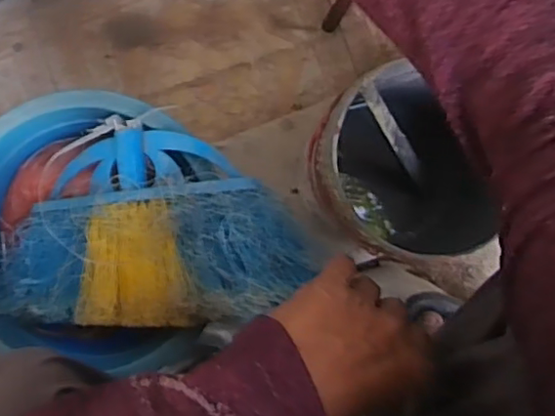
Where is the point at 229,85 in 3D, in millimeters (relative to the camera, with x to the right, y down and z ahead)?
(-72, -173, 834)

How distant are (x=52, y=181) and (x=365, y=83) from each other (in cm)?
29.4

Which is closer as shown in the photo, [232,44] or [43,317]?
[43,317]

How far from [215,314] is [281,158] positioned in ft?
1.05

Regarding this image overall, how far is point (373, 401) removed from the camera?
297 millimetres

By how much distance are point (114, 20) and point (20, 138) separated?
1.248 ft

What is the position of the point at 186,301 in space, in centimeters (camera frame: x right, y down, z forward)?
(-7.0, 7.1, 43.5)

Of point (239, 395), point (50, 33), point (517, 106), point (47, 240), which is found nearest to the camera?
point (239, 395)

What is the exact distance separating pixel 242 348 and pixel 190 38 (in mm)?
638

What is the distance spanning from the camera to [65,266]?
1.596 feet

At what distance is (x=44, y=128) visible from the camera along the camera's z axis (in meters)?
0.50

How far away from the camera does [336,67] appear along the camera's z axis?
2.771 ft

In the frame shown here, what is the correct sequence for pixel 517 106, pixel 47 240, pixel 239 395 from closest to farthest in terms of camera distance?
pixel 239 395
pixel 517 106
pixel 47 240

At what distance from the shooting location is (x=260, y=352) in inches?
10.91

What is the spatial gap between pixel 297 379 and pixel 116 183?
0.933 ft

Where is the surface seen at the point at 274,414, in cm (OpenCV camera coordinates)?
(-0.2, 9.5, 26.6)

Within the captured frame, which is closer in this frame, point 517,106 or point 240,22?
point 517,106

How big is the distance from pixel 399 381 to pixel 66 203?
31.2cm

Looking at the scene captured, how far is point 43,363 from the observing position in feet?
1.08

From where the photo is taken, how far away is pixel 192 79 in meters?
0.83

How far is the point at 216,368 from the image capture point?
0.27 metres

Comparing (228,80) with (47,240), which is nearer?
(47,240)

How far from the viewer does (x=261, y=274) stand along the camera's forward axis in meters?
0.42
